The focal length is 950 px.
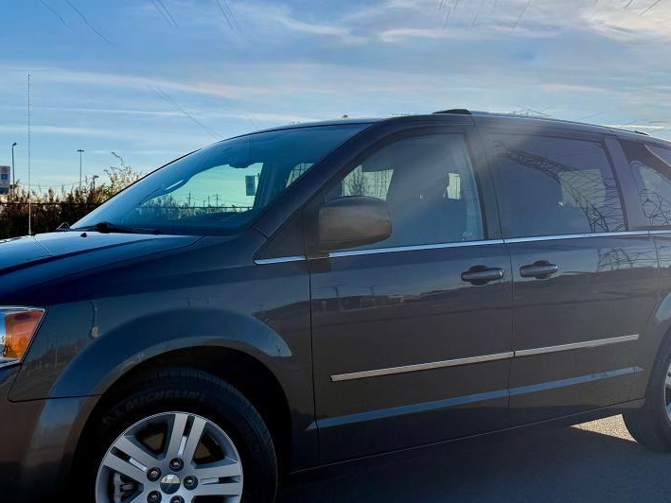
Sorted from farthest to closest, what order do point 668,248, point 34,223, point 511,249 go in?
point 34,223
point 668,248
point 511,249

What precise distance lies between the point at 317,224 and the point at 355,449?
3.25 feet

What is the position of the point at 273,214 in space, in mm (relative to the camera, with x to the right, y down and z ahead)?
(-257, -155, 3933)

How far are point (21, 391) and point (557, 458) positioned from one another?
3.42 metres

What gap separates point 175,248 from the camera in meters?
3.70

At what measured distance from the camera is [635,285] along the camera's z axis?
17.3ft

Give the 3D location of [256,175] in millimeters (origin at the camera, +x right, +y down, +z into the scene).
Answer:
(-388, -371, 4597)

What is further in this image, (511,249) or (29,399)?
(511,249)

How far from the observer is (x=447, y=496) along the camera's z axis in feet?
15.7

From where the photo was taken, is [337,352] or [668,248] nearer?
[337,352]

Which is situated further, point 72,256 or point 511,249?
point 511,249

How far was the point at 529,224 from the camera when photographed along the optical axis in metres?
4.81

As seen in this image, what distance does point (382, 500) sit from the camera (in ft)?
15.4

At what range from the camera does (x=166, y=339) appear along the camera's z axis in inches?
137

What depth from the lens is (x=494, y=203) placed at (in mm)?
4686

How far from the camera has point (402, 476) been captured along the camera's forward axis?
5107mm

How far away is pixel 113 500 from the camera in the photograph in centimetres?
347

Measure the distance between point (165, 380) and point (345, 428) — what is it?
900 mm

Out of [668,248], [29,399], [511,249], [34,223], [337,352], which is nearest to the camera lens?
[29,399]

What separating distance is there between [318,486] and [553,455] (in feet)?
5.06

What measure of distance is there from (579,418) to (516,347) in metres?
0.76

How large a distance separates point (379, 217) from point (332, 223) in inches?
7.9

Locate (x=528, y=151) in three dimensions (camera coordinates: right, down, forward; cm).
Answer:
(101, -52, 501)
